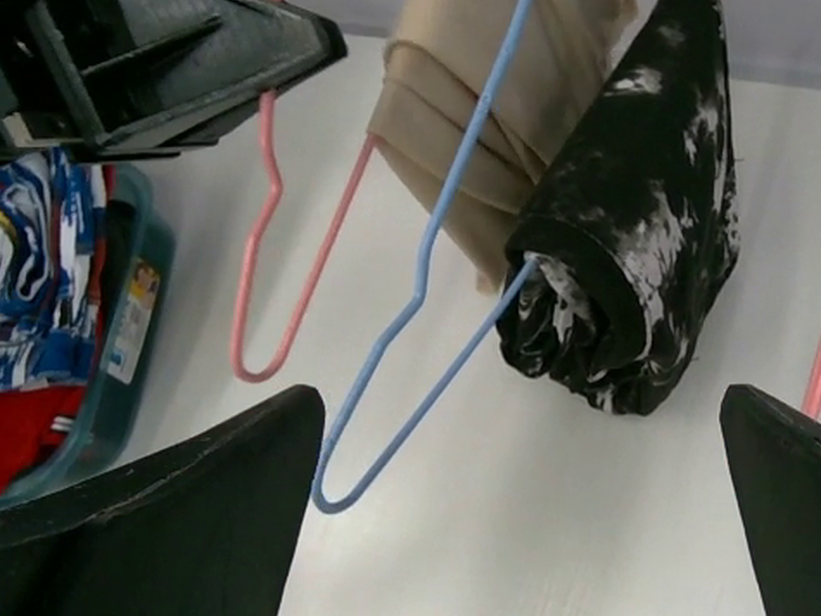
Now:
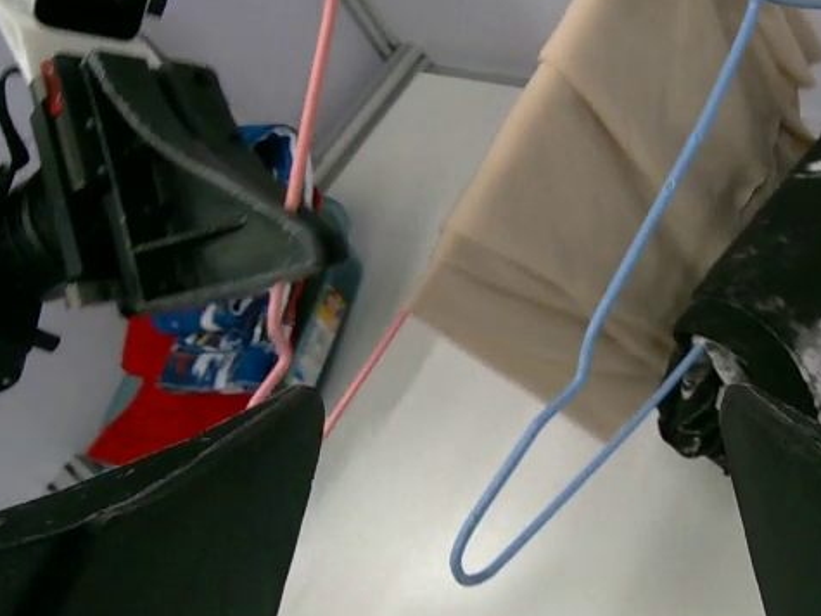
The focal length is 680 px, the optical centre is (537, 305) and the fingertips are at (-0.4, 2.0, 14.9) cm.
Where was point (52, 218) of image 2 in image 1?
out of view
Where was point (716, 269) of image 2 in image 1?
[540, 187]
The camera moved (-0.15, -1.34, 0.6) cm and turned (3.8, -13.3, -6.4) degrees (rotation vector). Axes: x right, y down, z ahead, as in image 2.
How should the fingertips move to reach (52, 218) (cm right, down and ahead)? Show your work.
Match in image 1: out of view, so can't triangulate
Depth ≈ 27.3 cm
Right of the camera ≈ -19.8 cm
Down from the camera ≈ -3.5 cm
Offset = (right, down, depth) - fingertips = (-19.8, -3.5, 27.3) - (-0.4, 2.0, 14.9) = (-19.4, -5.5, 12.4) cm
Between the fingers? no
